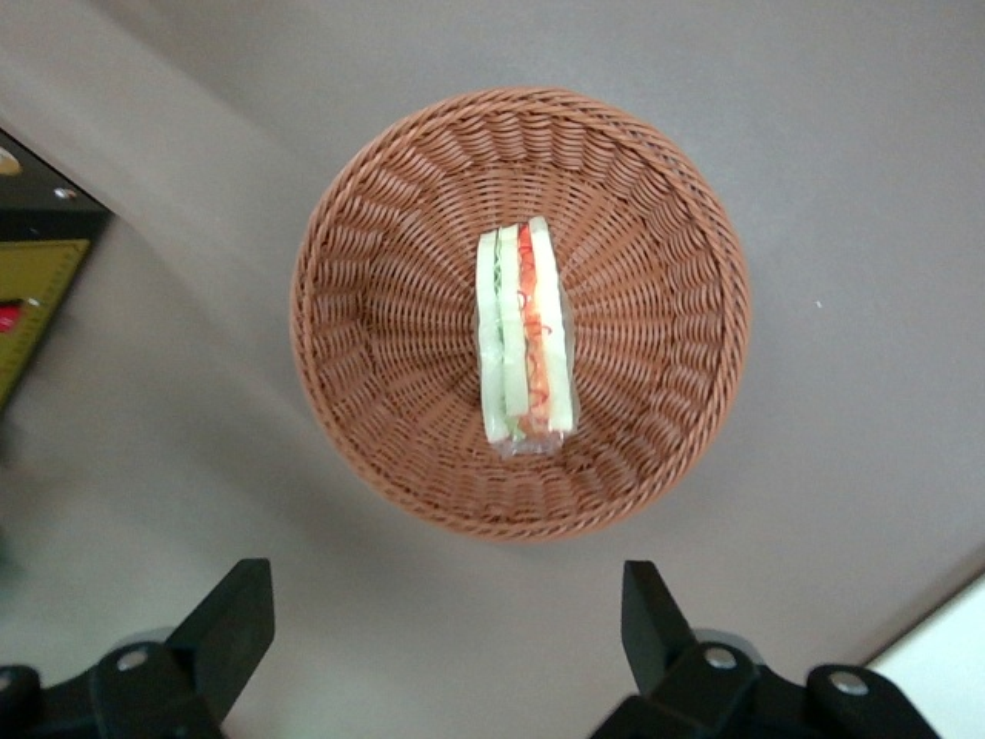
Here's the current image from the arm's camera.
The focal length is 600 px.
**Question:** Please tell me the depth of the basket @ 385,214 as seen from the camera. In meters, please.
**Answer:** Relative to the camera, the basket @ 385,214 sits at a depth of 0.401 m.

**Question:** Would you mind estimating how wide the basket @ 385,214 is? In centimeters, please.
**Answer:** The real-world width of the basket @ 385,214 is close to 28.9 cm.

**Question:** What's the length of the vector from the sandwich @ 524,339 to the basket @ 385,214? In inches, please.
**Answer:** The sandwich @ 524,339 and the basket @ 385,214 sit about 5.5 in from each other.

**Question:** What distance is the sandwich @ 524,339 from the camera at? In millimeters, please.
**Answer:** The estimated depth of the sandwich @ 524,339 from the camera is 338 mm.

